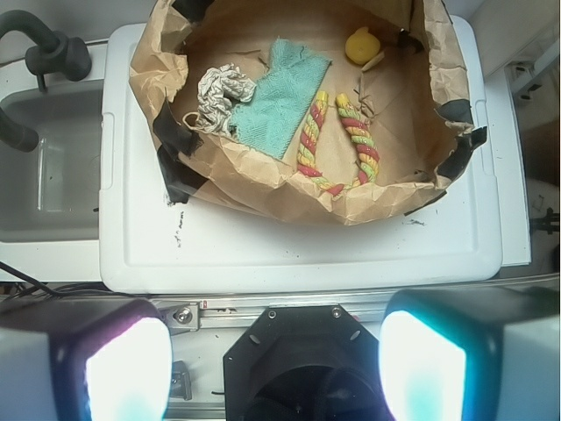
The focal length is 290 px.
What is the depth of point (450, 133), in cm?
19.0
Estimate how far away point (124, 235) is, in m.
0.297
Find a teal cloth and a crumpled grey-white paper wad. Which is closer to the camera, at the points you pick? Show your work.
Teal cloth: pixel (281, 96), depth ≈ 29.5 cm
Crumpled grey-white paper wad: pixel (220, 93), depth ≈ 25.7 cm
Depths: 25.7 < 29.5
Answer: crumpled grey-white paper wad
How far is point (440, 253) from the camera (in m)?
0.286
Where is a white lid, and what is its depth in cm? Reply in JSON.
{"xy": [288, 250], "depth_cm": 29.1}
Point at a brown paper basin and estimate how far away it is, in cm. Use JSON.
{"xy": [263, 180], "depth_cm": 18.1}
